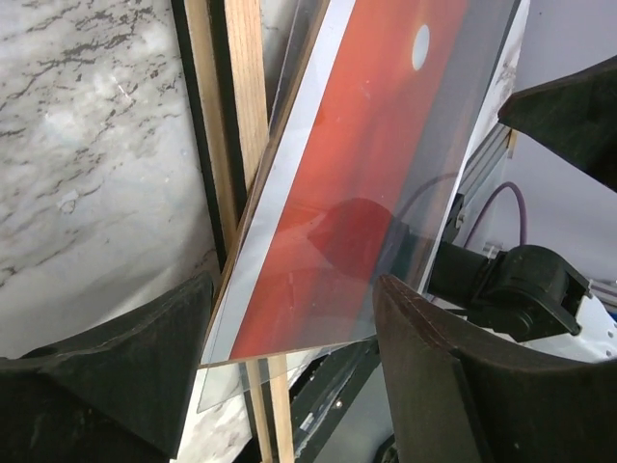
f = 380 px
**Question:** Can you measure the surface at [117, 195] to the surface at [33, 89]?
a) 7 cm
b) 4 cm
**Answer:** b

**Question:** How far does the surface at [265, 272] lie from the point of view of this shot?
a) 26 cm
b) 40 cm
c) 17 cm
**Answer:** c

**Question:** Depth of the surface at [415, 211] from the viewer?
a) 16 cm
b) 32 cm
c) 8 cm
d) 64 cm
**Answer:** b

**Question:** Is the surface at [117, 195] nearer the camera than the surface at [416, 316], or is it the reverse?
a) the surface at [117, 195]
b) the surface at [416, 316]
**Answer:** b

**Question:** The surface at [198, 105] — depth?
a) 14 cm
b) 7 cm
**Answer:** a

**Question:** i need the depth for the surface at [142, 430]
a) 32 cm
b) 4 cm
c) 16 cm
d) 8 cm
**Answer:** d

